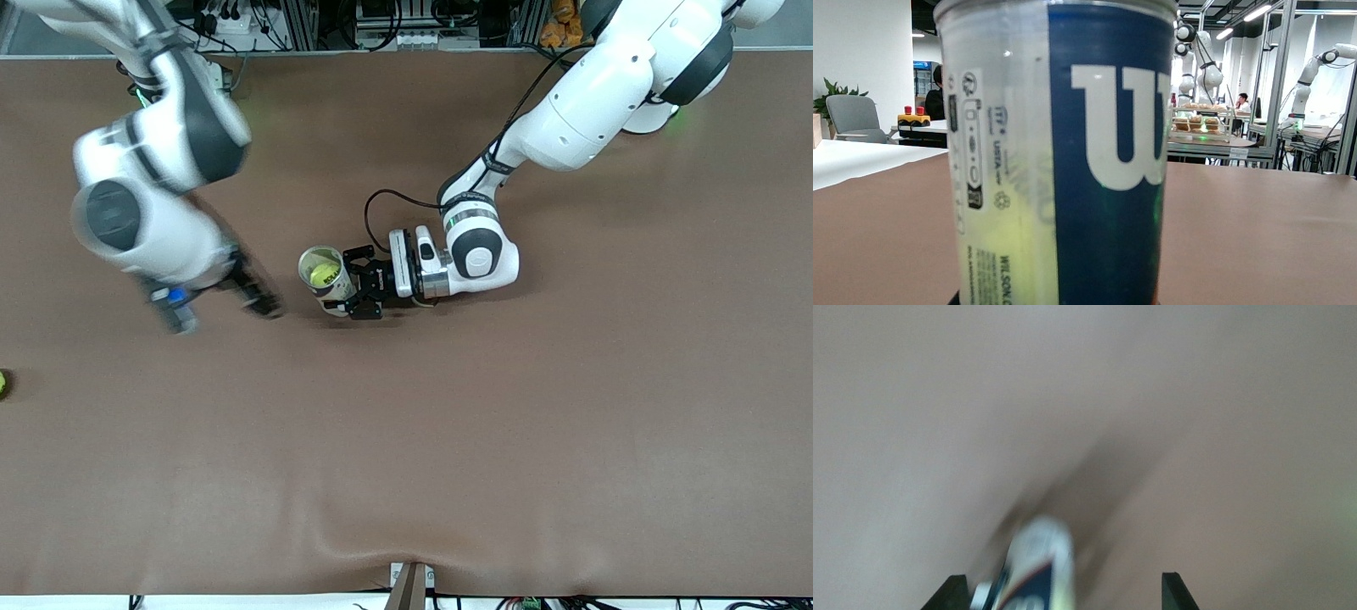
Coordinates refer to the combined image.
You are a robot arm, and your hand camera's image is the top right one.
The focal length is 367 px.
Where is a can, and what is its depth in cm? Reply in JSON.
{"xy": [1059, 176], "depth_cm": 8.8}
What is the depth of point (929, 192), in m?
0.682
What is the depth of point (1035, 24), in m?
0.081
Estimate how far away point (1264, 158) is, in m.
1.710
